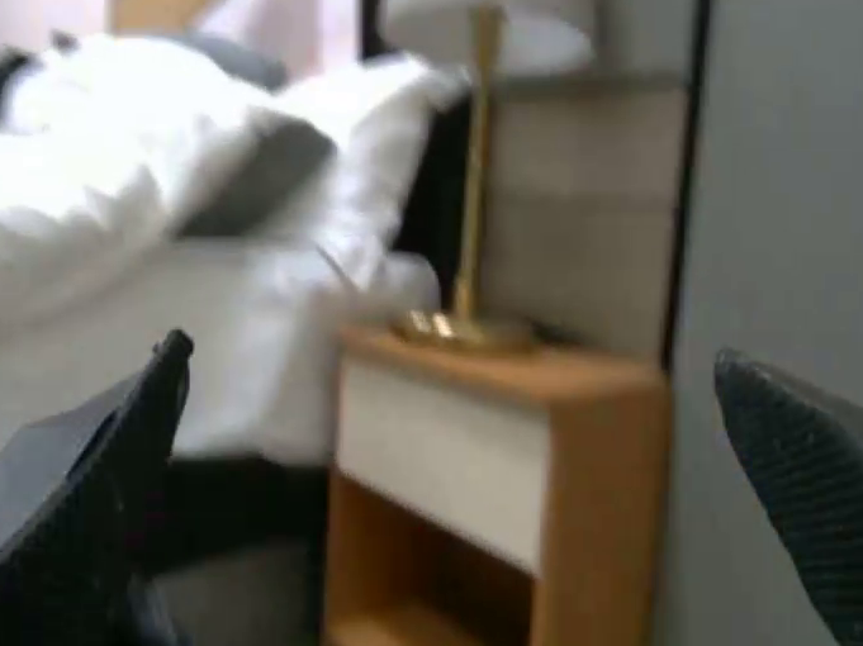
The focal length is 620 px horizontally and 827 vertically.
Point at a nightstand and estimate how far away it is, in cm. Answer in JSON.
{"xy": [498, 483], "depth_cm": 71.5}
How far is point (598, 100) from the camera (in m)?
0.921
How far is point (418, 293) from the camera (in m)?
1.030
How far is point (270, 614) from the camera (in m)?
0.981
